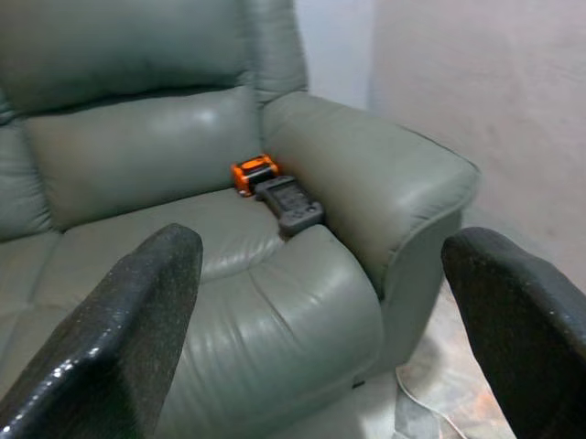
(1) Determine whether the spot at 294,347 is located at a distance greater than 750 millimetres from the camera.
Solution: No.
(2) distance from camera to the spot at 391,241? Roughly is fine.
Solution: 604 millimetres.
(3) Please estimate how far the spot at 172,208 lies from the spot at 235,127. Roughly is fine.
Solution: 264 millimetres.
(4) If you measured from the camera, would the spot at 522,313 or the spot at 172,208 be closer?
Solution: The spot at 522,313.
